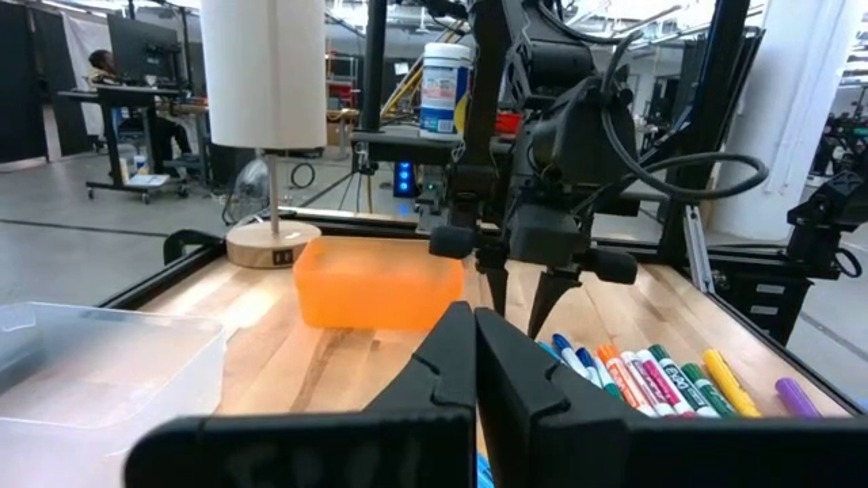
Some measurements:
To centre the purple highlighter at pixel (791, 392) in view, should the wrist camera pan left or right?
right
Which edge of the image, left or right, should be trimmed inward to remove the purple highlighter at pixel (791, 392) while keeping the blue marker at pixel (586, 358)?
right
